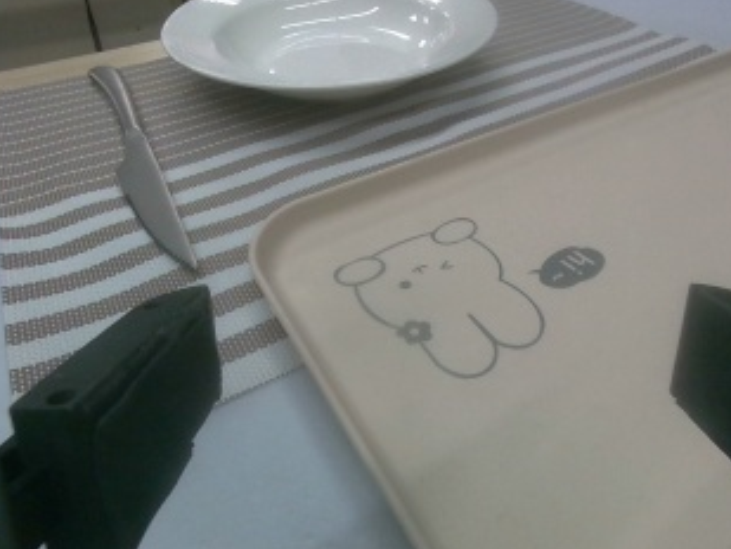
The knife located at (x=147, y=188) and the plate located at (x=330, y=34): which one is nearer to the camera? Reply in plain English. From the camera's viewpoint, the closer of the knife located at (x=147, y=188) and the plate located at (x=330, y=34) is the knife.
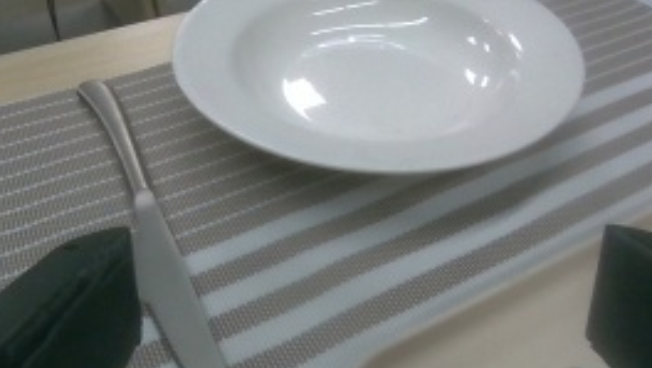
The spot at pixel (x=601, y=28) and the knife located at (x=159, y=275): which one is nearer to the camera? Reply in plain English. From the camera's viewpoint, the closer of the spot at pixel (x=601, y=28) and the knife located at (x=159, y=275) is the knife located at (x=159, y=275).
